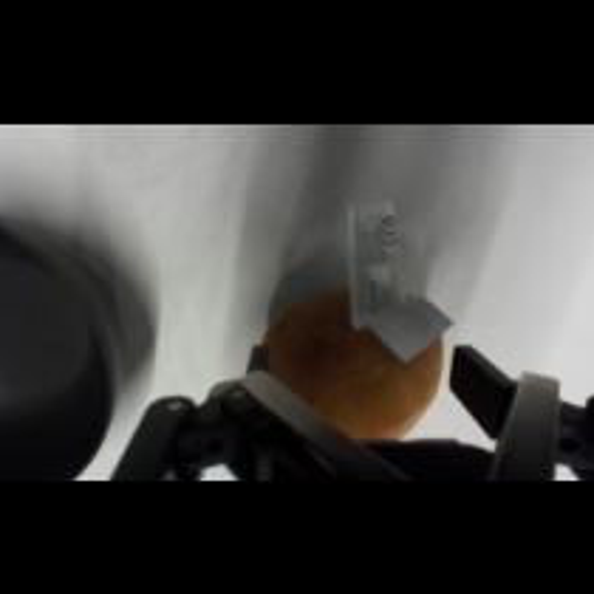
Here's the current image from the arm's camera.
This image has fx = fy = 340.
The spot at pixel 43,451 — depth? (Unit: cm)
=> 21 cm.
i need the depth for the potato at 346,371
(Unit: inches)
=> 6 in.
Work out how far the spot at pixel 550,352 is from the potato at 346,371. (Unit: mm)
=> 170 mm.
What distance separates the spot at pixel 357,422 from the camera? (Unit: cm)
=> 16 cm.
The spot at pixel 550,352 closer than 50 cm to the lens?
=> Yes.
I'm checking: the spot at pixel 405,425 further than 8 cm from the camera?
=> Yes.
